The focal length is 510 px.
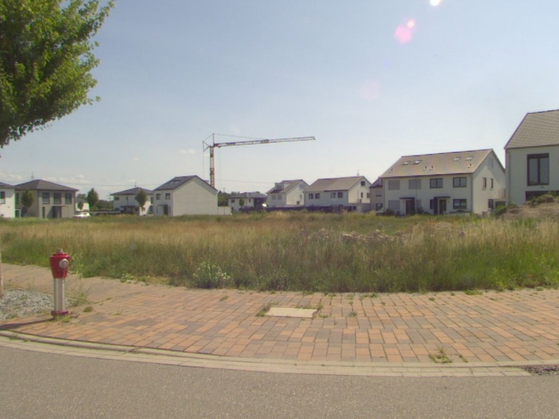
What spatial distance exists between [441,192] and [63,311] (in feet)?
224

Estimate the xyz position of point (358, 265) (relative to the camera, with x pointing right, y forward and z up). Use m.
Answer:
(1.52, 9.66, -1.03)

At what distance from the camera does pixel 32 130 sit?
8.84 meters

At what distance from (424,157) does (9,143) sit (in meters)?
74.8

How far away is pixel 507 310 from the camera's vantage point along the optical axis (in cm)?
764

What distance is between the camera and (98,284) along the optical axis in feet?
34.5

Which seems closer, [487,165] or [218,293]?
[218,293]

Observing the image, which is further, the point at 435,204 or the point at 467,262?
the point at 435,204

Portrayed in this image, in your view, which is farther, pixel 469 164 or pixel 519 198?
pixel 469 164

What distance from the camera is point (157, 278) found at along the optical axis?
1142 cm

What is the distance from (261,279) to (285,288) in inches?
22.9

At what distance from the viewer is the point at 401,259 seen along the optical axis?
1003cm

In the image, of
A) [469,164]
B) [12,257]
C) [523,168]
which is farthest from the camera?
[469,164]

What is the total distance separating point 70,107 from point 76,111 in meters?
0.93

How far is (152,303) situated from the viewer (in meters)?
8.47

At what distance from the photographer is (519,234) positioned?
13.9m

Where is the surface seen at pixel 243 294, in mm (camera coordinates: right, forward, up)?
(-630, 9027, -1453)

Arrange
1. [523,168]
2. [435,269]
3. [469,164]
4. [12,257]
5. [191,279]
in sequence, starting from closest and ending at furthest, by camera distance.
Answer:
[435,269]
[191,279]
[12,257]
[523,168]
[469,164]

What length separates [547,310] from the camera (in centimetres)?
761

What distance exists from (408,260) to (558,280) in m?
2.81

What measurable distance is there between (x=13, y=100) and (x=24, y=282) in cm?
472

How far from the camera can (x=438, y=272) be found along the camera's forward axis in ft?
31.8

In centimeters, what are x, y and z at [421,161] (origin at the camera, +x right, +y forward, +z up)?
(2176, 7713, 708)
